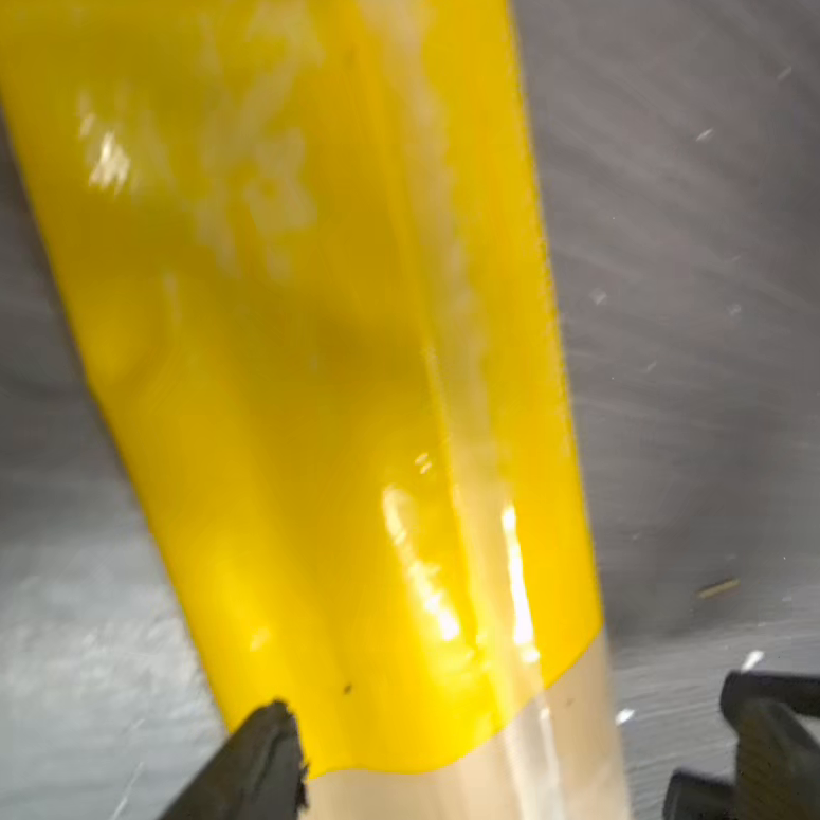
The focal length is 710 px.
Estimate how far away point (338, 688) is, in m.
0.14
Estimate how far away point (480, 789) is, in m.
0.15
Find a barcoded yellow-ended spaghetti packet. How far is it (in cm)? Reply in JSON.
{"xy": [271, 127], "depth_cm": 10.3}
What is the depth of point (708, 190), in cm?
20.6
